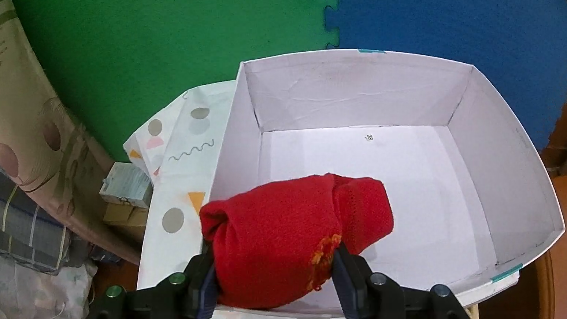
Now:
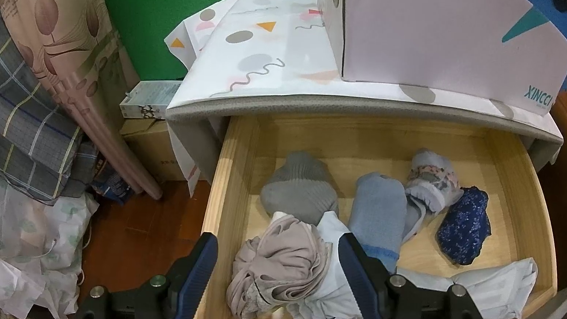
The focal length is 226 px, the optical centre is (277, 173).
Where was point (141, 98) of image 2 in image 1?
[118, 185]
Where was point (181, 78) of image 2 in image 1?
hidden
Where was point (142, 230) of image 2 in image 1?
hidden
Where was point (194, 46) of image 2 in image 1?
[148, 167]
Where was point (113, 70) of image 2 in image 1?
[86, 166]
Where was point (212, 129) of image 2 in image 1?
hidden
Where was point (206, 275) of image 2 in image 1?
on the gripper
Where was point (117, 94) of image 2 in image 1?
[94, 186]
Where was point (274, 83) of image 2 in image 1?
hidden
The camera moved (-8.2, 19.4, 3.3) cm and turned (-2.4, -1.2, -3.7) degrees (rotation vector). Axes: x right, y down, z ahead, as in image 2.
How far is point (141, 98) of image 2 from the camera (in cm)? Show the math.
In image 1: (118, 185)
Lens distortion: too large to triangulate
Depth ~ 51.9 cm
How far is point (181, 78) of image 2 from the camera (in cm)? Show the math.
In image 1: hidden, so can't triangulate
Depth ~ 58.1 cm
